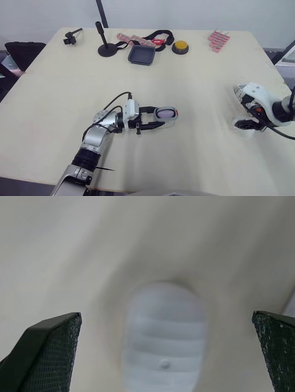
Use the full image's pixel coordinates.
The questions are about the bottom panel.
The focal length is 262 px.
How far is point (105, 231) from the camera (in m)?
0.135
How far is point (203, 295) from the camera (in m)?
0.135
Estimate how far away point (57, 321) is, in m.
0.085
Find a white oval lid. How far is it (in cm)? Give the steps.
Location: (163, 343)
Edge pixels: (124, 339), (205, 349)
Size in the image = √((205 - 124)² + (349 - 339)²) = 82 px
Physical size ≈ 4.1 cm
Distance = focal length × physical size / size in the image = 262 × 4.1 / 82 = 13.1 cm
